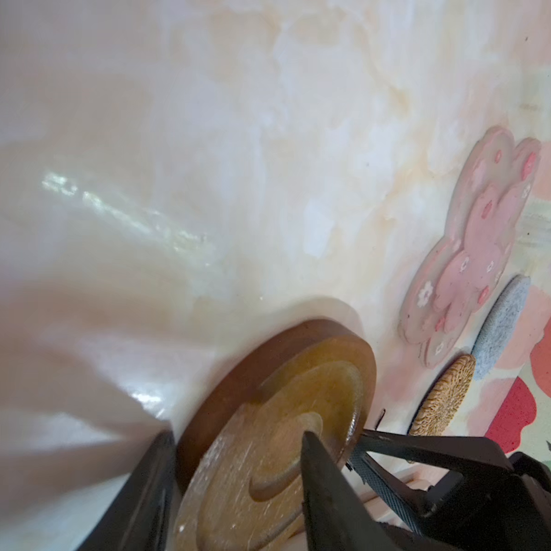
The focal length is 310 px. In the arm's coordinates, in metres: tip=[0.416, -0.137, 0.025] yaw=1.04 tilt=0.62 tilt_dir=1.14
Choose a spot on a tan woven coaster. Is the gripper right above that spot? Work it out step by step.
Tan woven coaster: at (444, 398)
Going straight down, the gripper lands at: (227, 438)
Offset right in the image ≈ 0.231 m
Offset up in the image ≈ -0.122 m, ignoring height (the point only appears above the landing spot because of the viewpoint)
Image right, in the arm's axes = (cos(yaw), sin(yaw)) = (cos(1.04), sin(1.04)) = (0.506, 0.862)
Image up, in the arm's axes = (-sin(yaw), cos(yaw)) = (-0.862, 0.506)
Move = offset right × image right + offset up × image up = 0.231 × (0.506, 0.862) + (-0.122) × (-0.862, 0.506) = (0.222, 0.137) m
Goal = tip + move = (0.416, -0.137) + (0.222, 0.137) = (0.638, 0.000) m
Length of the move = √(0.222² + 0.137²) = 0.261 m
Lined up (within 0.02 m)? 0.261 ≥ 0.02, so no
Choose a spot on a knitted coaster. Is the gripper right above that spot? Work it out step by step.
Knitted coaster: at (499, 326)
Going straight down, the gripper lands at: (227, 438)
Offset right in the image ≈ 0.318 m
Offset up in the image ≈ -0.083 m, ignoring height (the point only appears above the landing spot because of the viewpoint)
Image right, in the arm's axes = (cos(yaw), sin(yaw)) = (cos(1.04), sin(1.04)) = (0.506, 0.862)
Image up, in the arm's axes = (-sin(yaw), cos(yaw)) = (-0.862, 0.506)
Move = offset right × image right + offset up × image up = 0.318 × (0.506, 0.862) + (-0.083) × (-0.862, 0.506) = (0.232, 0.232) m
Goal = tip + move = (0.416, -0.137) + (0.232, 0.232) = (0.648, 0.095) m
Length of the move = √(0.232² + 0.232²) = 0.328 m
Lined up (within 0.02 m)? 0.328 ≥ 0.02, so no
